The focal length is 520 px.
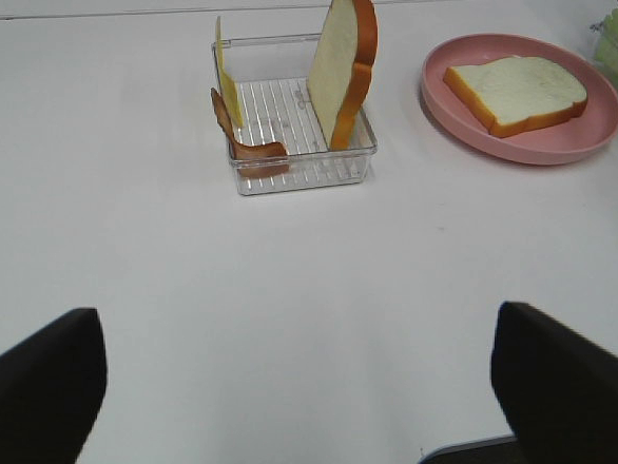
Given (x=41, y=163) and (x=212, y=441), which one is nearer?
(x=212, y=441)

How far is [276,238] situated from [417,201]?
0.139 meters

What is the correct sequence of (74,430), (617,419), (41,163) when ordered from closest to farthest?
(617,419)
(74,430)
(41,163)

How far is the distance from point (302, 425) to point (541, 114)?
1.290 ft

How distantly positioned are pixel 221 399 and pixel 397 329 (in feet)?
0.458

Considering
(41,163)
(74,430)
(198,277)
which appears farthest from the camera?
(41,163)

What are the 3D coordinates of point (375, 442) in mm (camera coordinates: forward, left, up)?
(354, -44, -138)

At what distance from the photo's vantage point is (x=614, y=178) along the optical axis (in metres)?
0.526

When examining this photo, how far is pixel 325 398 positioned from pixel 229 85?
0.332 meters

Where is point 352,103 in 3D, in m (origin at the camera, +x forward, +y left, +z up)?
(0.476, -0.040, 0.118)

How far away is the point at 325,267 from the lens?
0.437 metres

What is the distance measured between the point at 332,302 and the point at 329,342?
0.113 feet

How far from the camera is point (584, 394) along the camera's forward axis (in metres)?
0.090

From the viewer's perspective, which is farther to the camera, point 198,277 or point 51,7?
point 51,7

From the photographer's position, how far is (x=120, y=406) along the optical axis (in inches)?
14.02

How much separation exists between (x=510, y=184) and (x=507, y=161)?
1.22 inches

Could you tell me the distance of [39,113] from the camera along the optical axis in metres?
0.529

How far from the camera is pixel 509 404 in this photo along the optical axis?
0.383 feet

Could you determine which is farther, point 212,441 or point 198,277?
point 198,277

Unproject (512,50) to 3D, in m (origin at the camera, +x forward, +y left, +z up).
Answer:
(0.624, -0.244, 0.219)

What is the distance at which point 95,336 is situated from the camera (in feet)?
0.377

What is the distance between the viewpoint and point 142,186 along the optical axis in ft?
1.570

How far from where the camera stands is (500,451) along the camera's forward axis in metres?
0.360
